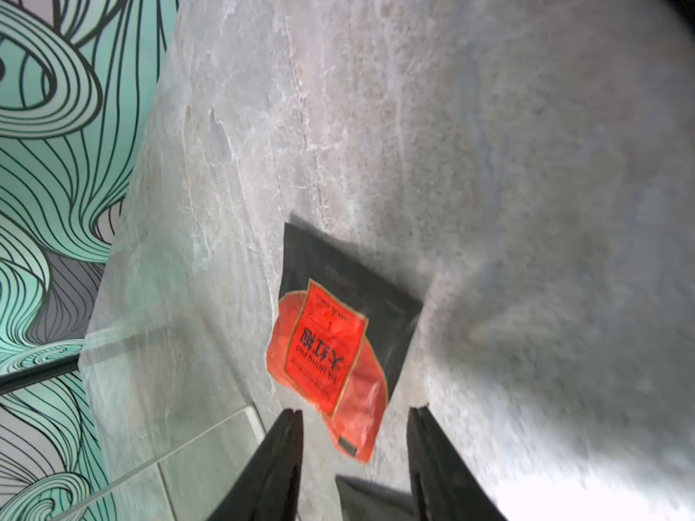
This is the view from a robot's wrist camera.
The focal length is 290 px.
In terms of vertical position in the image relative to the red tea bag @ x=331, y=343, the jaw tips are further down.
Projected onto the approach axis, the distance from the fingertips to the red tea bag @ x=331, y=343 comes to 3.8 centimeters.
